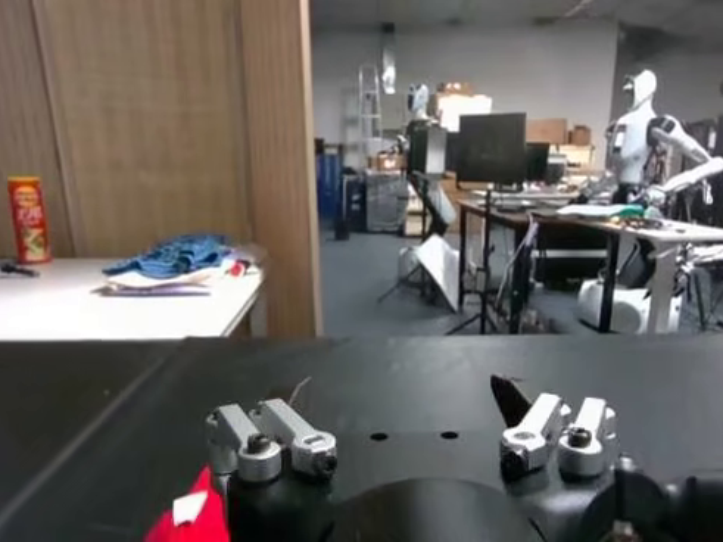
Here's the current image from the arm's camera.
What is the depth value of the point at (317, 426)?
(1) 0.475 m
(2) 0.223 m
1
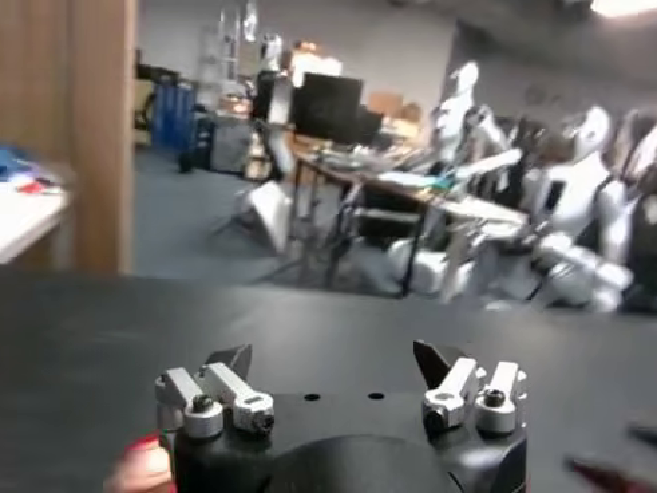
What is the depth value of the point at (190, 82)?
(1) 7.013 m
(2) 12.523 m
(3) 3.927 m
1
